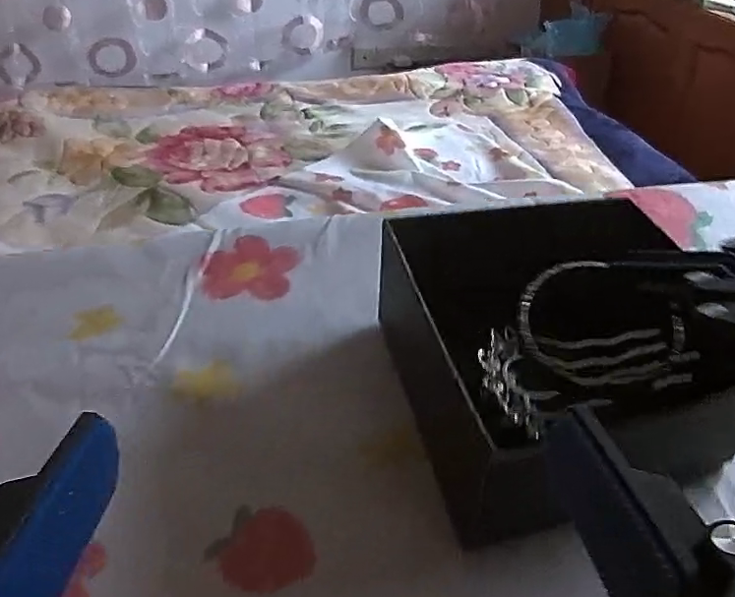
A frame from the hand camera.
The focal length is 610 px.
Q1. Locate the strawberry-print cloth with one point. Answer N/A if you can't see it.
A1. (238, 431)

